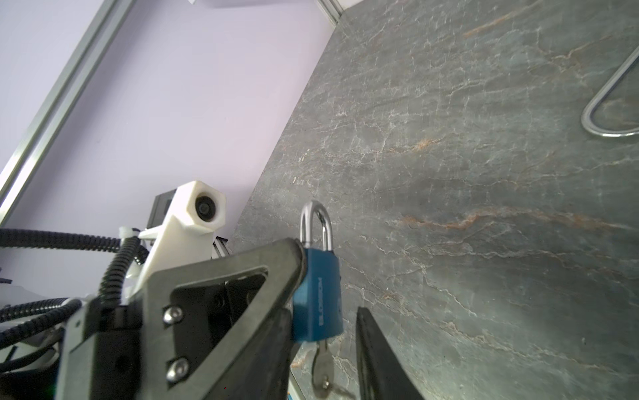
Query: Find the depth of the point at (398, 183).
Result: Around 30.7 cm.
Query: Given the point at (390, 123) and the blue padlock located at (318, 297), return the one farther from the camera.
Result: The farther one is the point at (390, 123).
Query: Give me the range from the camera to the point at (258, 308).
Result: It's roughly 9.3 cm from the lens.
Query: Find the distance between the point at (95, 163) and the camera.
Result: Close to 45.8 cm.
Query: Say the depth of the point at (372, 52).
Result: Its depth is about 46.7 cm.
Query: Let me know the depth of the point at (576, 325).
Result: I'd say 16.1 cm.
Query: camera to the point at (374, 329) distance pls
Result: I'd estimate 7.8 cm.
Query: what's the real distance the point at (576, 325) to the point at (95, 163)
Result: Close to 72.8 cm.
